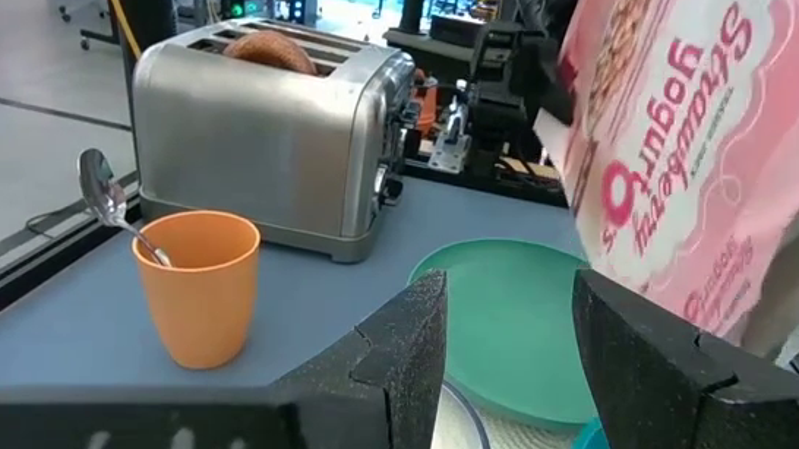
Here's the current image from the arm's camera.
(1) Would a move to the left bring the gripper in line with the silver spoon seen at 97,182? Reply YES or NO.
Solution: YES
(2) How much distance separates the camera from the silver spoon seen at 97,182? Measure in millimeters.
Solution: about 292 mm
